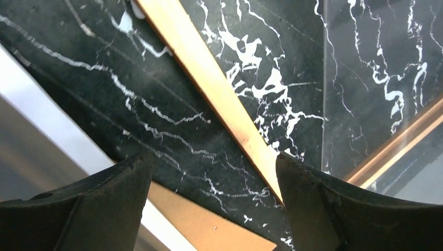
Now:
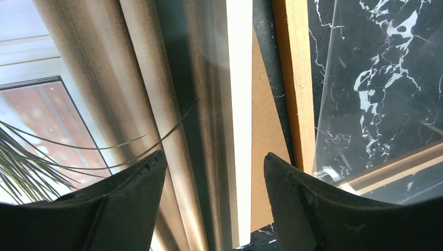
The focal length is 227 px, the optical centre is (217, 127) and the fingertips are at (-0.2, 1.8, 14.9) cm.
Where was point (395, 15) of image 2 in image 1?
[254, 81]
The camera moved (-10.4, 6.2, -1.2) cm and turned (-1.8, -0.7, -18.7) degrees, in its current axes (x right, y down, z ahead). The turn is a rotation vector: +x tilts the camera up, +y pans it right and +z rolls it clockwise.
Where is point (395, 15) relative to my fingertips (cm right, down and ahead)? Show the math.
In image 1: (254, 81)
Lens distortion: small
Corrected for the turn = (254, 81) rotated by (1.8, 0.7, 18.7) degrees = (271, 88)
Disparity in x = 271 - 395 = -124 px
Pixels from centre = 271 - 217 = 54 px
Depth = (focal length · move right - pixels from centre · move ahead) / disparity = (227 · (-10.4) - 54 · (-1.2)) / (-124) = (-2360.8 - (-64.8)) / (-124) = -2296 / (-124) = 18.5 cm
Right of the camera ≈ 14.8 cm
Down from the camera ≈ -9.3 cm
From the fingertips = (right, down, depth) - fingertips = (14.8, -9.3, 18.5) - (-0.2, 1.8, 14.9) = (15.0, -11.1, 3.6) cm
Between the fingers? no
